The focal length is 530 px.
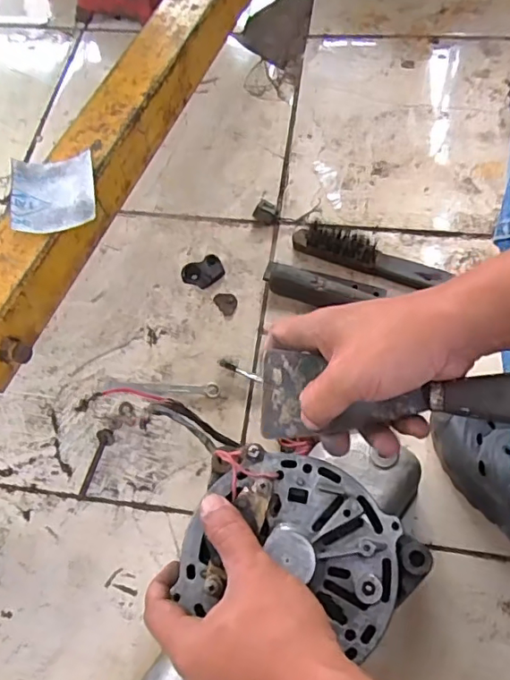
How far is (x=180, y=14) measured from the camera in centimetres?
68.7

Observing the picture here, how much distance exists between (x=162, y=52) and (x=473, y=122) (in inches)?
18.56

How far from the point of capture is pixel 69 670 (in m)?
0.523

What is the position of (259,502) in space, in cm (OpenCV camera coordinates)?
(0.3, 10.6, 34.7)

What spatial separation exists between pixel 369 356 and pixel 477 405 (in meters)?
0.069

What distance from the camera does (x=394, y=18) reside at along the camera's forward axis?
0.912m

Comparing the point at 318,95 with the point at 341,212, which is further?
the point at 318,95

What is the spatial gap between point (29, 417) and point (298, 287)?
0.360 m

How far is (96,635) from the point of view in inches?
21.07

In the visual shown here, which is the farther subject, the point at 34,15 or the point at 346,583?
the point at 34,15

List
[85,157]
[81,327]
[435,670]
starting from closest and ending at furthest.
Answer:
1. [435,670]
2. [85,157]
3. [81,327]

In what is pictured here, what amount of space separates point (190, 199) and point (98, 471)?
40.6 cm

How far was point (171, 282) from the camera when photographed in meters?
0.717

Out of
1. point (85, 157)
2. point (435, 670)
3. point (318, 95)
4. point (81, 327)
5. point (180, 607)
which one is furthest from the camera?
point (318, 95)

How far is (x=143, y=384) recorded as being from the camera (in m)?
0.648

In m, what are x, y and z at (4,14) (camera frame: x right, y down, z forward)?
(-0.458, -0.595, 0.971)

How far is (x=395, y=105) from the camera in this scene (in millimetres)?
837

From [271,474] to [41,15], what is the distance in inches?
39.52

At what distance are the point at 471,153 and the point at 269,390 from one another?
604 mm

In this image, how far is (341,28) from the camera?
0.922 metres

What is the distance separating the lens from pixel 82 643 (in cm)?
53.3

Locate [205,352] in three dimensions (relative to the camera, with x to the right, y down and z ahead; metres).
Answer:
(-0.063, 0.015, 0.672)

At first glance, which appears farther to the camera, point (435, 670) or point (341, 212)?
point (341, 212)
